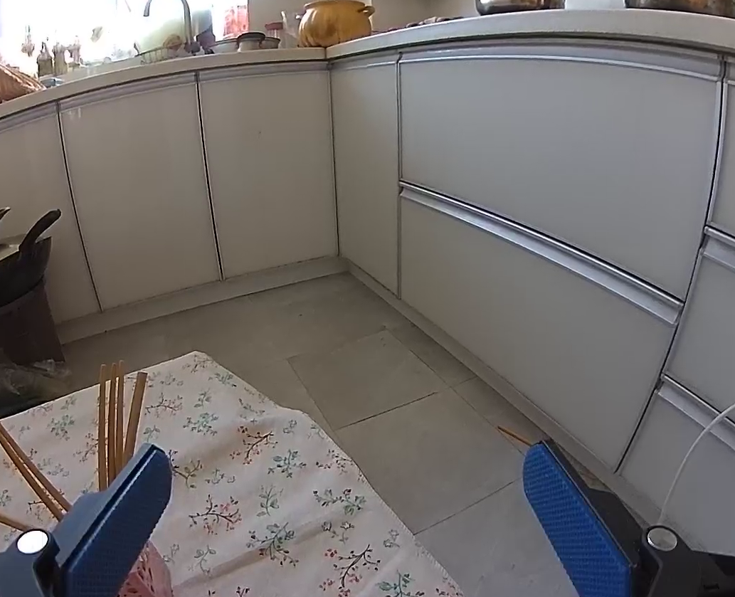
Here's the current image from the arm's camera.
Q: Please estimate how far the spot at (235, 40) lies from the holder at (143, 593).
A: 1.449 m
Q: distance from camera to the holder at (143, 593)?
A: 0.246 m
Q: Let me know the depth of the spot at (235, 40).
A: 1.196 m
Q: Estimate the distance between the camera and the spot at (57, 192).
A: 0.964 m
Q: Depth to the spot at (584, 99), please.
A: 0.530 m
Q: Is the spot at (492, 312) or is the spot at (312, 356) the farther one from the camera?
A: The spot at (312, 356)
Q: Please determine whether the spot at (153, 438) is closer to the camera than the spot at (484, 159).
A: Yes
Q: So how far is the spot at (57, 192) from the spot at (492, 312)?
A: 1.150 m
